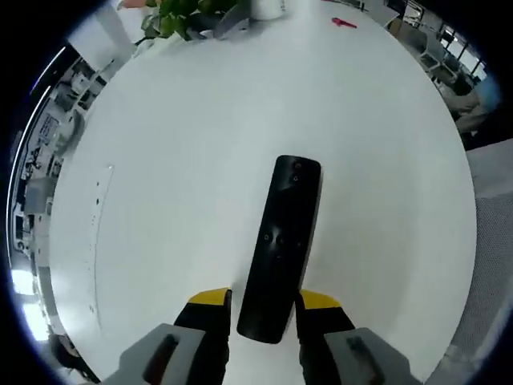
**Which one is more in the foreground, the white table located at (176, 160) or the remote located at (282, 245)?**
The remote sits closer.

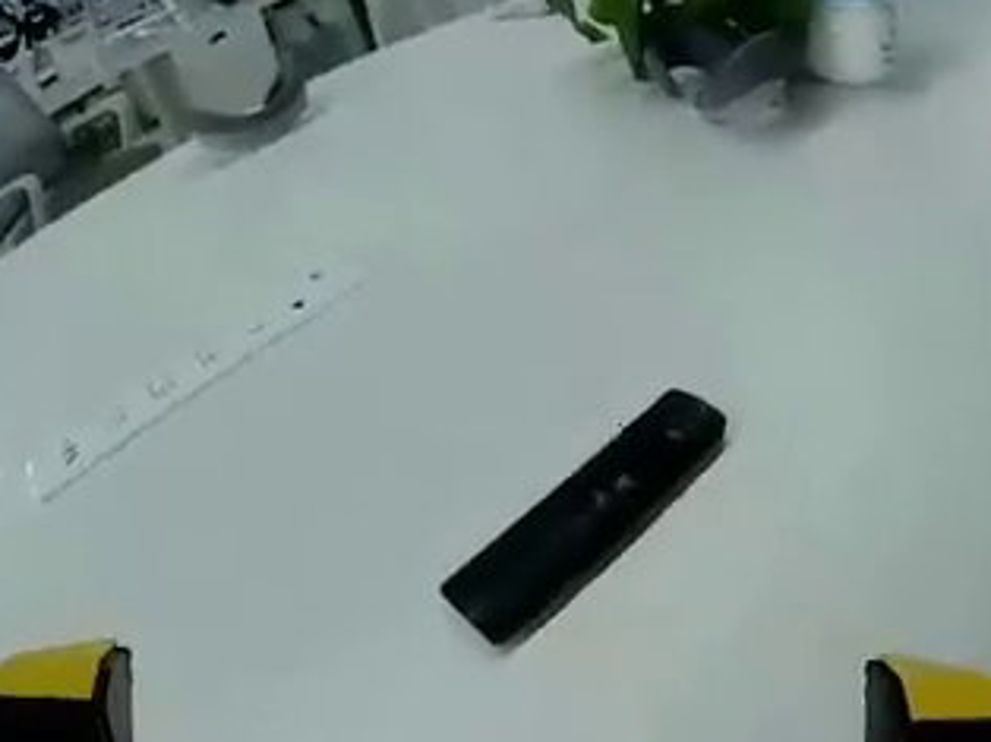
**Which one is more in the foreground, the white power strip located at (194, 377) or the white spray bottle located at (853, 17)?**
The white power strip sits closer.

